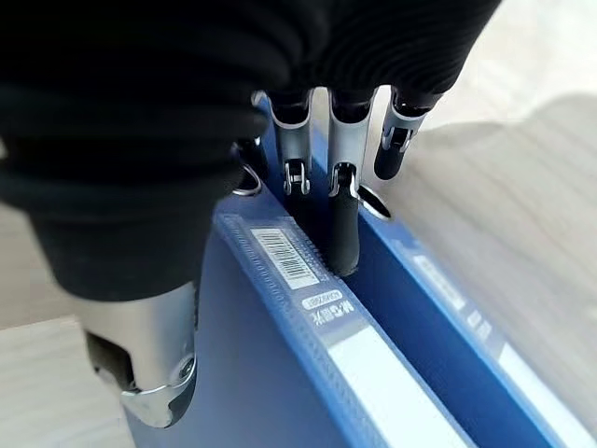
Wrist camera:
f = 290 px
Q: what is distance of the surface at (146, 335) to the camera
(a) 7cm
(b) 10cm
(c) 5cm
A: (a)
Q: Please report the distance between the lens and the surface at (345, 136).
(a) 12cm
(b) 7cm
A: (a)
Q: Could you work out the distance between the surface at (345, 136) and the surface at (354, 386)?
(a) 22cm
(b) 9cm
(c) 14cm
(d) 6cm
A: (b)
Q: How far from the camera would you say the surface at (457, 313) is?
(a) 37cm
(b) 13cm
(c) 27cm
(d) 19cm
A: (b)
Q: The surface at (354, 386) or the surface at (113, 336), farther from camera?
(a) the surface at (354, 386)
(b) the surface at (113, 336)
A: (a)
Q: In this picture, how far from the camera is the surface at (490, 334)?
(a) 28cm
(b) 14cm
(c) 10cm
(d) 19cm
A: (b)
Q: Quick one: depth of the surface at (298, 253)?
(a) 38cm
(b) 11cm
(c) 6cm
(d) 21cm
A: (b)
